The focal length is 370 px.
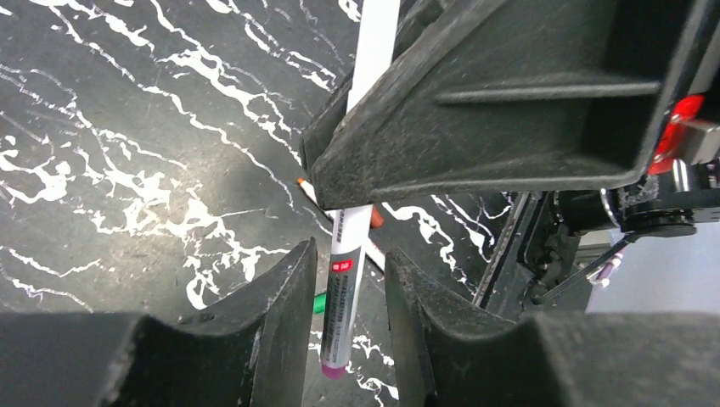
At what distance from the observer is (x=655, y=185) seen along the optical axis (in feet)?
1.023

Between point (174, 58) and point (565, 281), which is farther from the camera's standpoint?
point (565, 281)

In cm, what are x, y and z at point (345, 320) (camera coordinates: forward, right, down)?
(11.6, -0.2, 3.6)

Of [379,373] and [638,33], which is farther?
[379,373]

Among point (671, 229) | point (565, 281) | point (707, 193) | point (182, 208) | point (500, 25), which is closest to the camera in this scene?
point (500, 25)

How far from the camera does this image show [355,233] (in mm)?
102

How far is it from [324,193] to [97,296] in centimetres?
20.6

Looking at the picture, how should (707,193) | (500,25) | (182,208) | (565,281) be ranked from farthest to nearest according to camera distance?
(565,281) → (707,193) → (182,208) → (500,25)

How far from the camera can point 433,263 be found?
1.097 feet

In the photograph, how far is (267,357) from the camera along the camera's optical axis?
73 mm

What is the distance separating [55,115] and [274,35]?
17.0 cm

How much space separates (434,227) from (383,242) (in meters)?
0.058

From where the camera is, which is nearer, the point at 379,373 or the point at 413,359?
the point at 413,359

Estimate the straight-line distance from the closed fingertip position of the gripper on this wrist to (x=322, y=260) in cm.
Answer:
14.2

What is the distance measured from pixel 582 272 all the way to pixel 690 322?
15.87 inches

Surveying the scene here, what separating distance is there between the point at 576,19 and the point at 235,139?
239mm

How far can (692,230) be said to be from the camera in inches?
12.06

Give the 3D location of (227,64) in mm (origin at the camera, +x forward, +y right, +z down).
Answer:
(285, -98, -111)

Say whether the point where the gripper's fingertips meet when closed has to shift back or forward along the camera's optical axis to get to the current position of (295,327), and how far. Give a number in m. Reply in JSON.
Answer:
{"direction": "back", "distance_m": 0.046}

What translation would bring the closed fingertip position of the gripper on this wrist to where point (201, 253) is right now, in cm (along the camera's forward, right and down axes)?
(10.1, -10.2, 1.3)

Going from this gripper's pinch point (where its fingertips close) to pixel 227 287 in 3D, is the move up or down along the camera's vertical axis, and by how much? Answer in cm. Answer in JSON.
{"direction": "down", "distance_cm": 3.7}

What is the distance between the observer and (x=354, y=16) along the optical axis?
35.0cm

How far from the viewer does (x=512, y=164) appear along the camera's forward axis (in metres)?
0.096

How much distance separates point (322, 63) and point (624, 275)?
45.1 cm

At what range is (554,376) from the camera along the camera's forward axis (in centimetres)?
3.2

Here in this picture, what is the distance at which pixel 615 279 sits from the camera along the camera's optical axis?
17.69 inches

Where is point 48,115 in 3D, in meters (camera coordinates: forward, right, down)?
(0.227, -0.190, -0.057)
